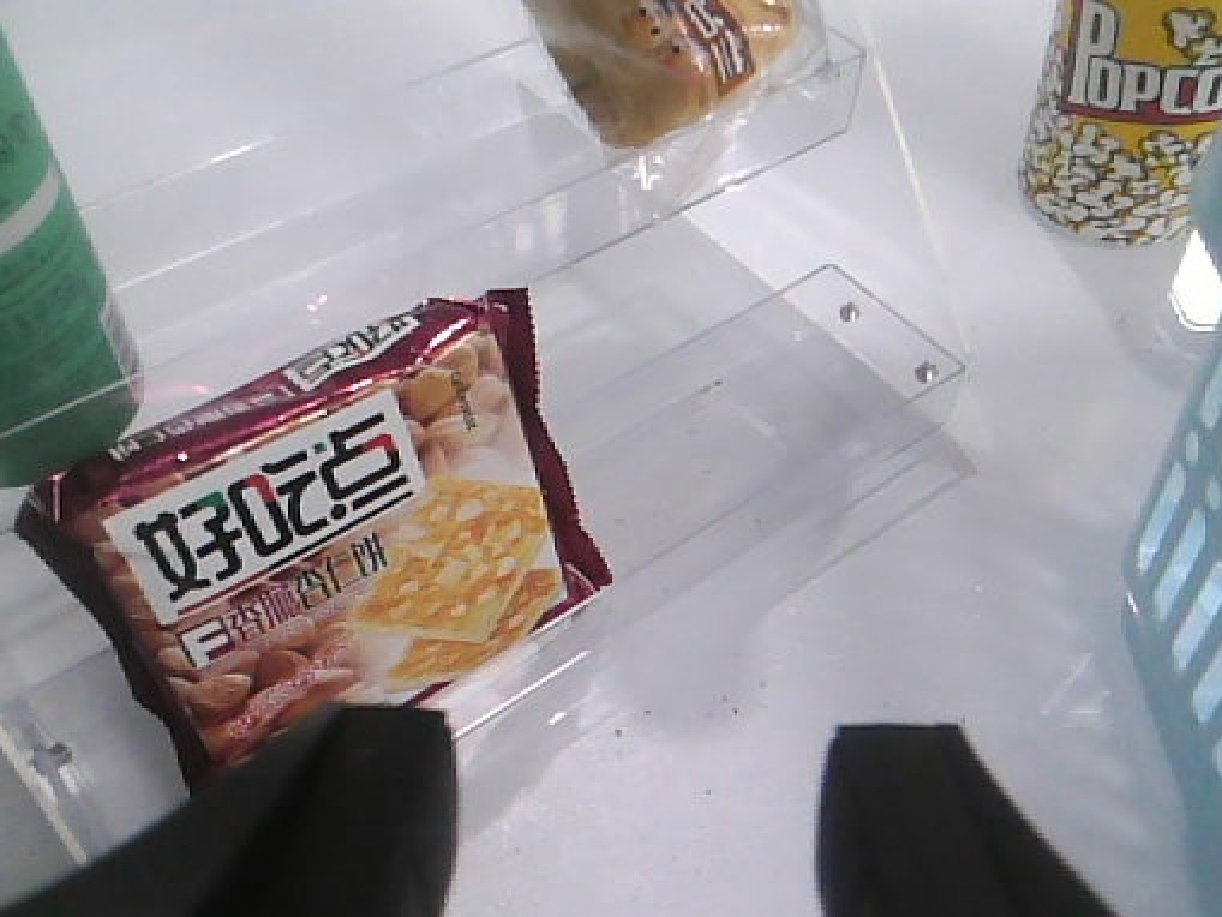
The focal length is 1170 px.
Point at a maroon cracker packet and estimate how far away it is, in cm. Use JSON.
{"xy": [346, 529], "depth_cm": 32.7}
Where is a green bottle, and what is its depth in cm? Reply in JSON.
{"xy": [10, 358], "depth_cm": 29.1}
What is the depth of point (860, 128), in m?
0.613
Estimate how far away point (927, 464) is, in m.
0.473
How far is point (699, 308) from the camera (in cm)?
52.6
